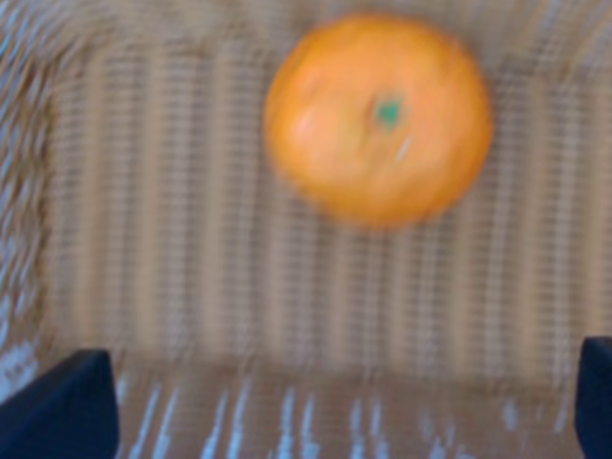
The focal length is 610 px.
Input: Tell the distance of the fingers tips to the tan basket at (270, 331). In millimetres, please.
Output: 122
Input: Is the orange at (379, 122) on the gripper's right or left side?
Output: right
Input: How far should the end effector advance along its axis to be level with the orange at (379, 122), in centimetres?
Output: 8.5
